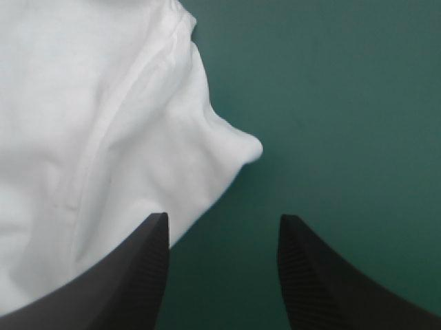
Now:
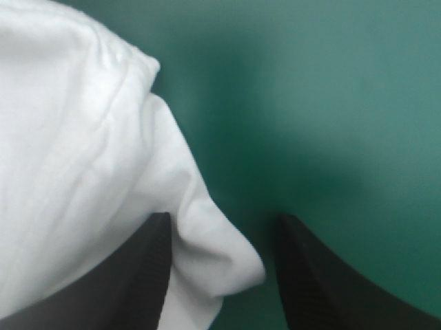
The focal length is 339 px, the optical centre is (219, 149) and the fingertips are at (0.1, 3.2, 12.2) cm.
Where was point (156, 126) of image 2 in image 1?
[190, 61]
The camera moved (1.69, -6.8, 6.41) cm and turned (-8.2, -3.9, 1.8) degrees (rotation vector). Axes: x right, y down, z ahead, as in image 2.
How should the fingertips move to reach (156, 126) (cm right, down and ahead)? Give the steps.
Same point in image 1: (190, 61)
Lens distortion: small
Without the rotation = (190, 61) rotated by (8.2, 3.9, -1.8) degrees = (209, 8)
Parallax in y = 8 − 126 = -118 px
Pixels from centre = 8 − 149 = -141 px
Depth = (focal length × move down − pixels from centre × move ahead) / parallax = (339 × (-6.8) − (-141) × 6.41) / (-118) = (-2305.2 − (-903.81)) / (-118) = -1401.39 / (-118) = 11.9 cm
Right of the camera = (x − centre x) × depth / focal length = (156 − 219) × 11.9 / 339 = -2.2 cm
Down from the camera = (y − centre y) × depth / focal length = (126 − 149) × 11.9 / 339 = -0.8 cm
Offset = (right, down, depth) − fingertips = (-2.2, -0.8, 11.9) − (0.1, 3.2, 12.2) = (-2.3, -4.0, -0.3) cm
Between the fingers? no
